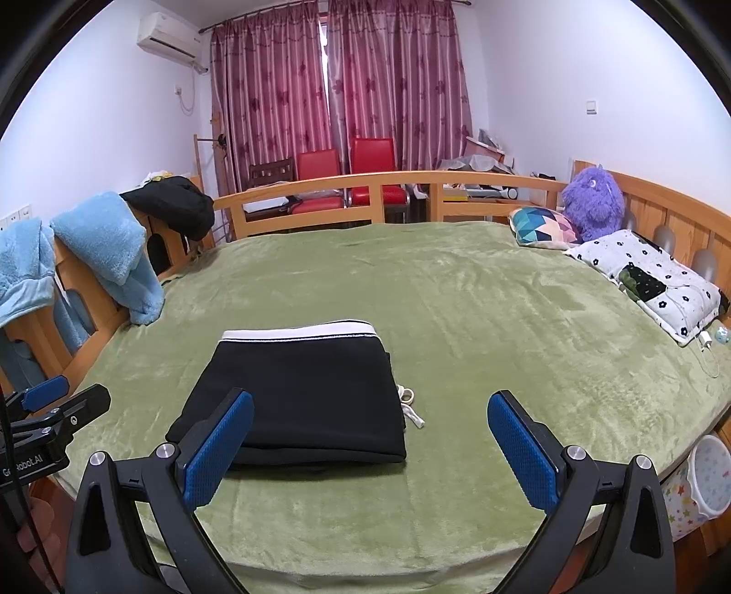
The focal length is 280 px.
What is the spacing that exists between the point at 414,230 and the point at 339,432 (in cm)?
98.0

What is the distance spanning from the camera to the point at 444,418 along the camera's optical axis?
384 mm

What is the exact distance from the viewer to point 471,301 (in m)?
0.67

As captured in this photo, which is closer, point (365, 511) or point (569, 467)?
point (569, 467)

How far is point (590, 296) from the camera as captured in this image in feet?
2.12

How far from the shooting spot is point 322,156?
2.14 m

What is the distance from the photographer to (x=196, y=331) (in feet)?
2.09

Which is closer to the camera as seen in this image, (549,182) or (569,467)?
(569,467)

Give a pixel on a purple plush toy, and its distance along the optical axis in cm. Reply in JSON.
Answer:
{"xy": [594, 203], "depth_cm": 90.4}

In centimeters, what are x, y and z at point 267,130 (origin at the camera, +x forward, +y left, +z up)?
(205.1, 94.3, 163.9)

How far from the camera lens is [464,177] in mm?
1125

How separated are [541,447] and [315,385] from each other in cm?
35.5

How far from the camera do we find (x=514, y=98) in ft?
5.19

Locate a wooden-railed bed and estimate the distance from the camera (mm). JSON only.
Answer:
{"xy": [319, 189], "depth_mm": 1145}

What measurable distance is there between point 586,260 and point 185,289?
1.52 metres

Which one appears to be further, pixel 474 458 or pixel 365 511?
pixel 474 458

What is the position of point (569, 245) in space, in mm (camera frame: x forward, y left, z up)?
(948, -829, 276)

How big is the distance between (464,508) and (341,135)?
8.459ft

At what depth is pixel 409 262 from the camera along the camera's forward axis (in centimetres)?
89.2

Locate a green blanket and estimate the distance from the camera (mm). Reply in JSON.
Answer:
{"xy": [457, 297], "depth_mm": 689}
